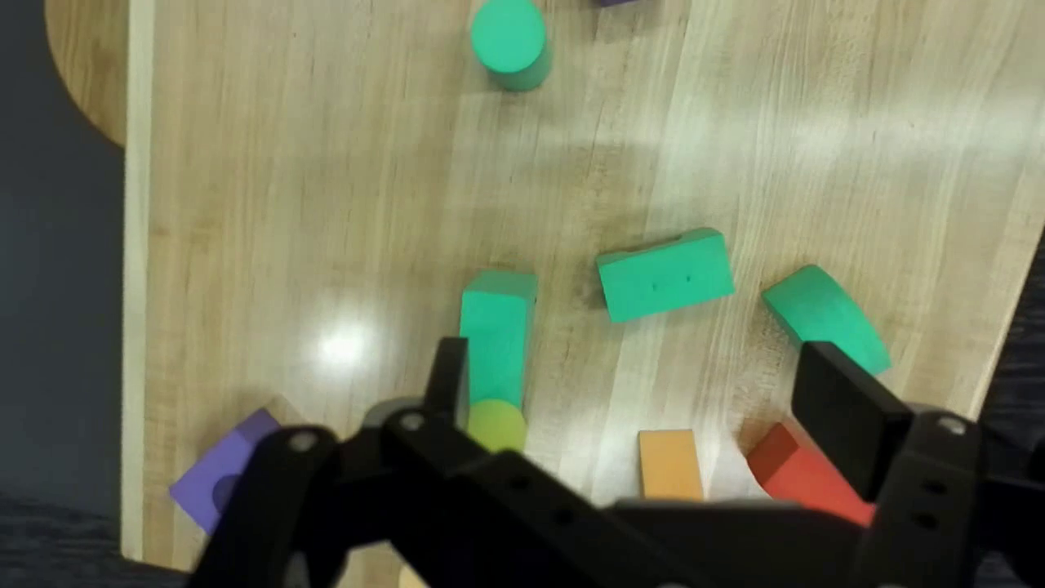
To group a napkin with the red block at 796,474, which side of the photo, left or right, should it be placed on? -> Right
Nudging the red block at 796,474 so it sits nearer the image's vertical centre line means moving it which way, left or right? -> Left
